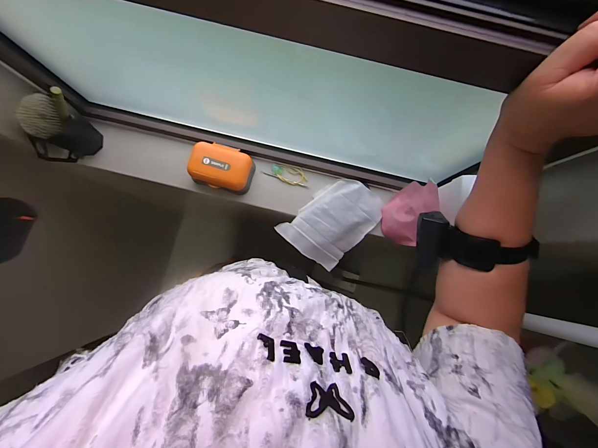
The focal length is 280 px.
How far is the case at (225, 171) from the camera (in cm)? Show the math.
Opposite edges: (189, 158), (253, 175)
True span ≈ 13.8 cm
Span in the image = √((253 - 189)² + (175 - 158)²) = 66 px
Depth = focal length × true span / span in the image = 280 × 13.8 / 66 = 58.5 cm
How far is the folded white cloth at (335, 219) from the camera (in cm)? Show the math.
Opposite edges: (300, 253), (366, 187)
True span ≈ 20.2 cm
Span in the image = √((366 - 300)² + (253 - 187)²) = 93 px
Depth = focal length × true span / span in the image = 280 × 20.2 / 93 = 60.8 cm
